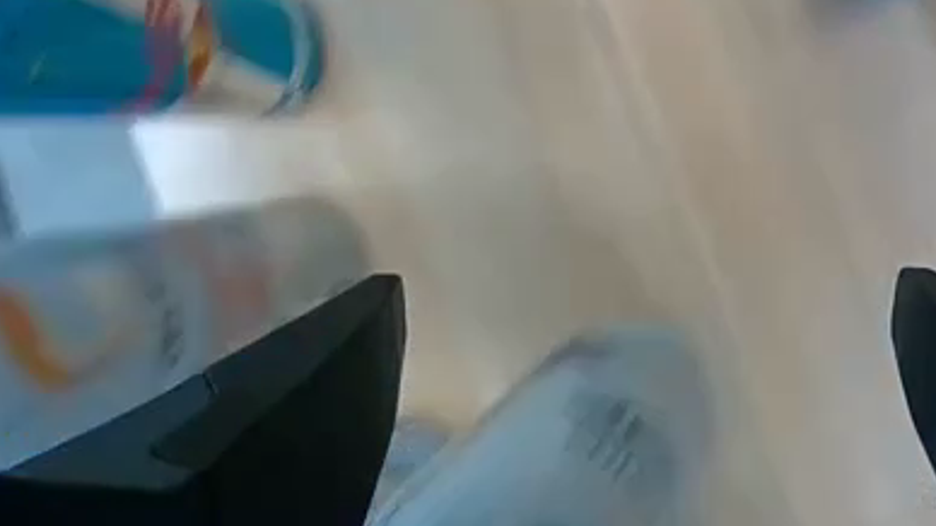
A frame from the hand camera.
<question>If this photo were printed on thin paper and viewed from the back against a light, which side would the blue can seen at (39, 13) be on, left or right?
Options: right | left</question>
<answer>right</answer>
<question>Ranking the objects by how close they appear to the image's bottom edge, closest first, does the blue can seen at (39, 13) rank above the white-and-orange can seen at (63, 317)?
Options: yes | no</question>
<answer>no</answer>
<question>Would the horizontal pixel coordinate of the centre be larger than that of the white-and-orange can seen at (63, 317)?
Options: yes | no</question>
<answer>yes</answer>
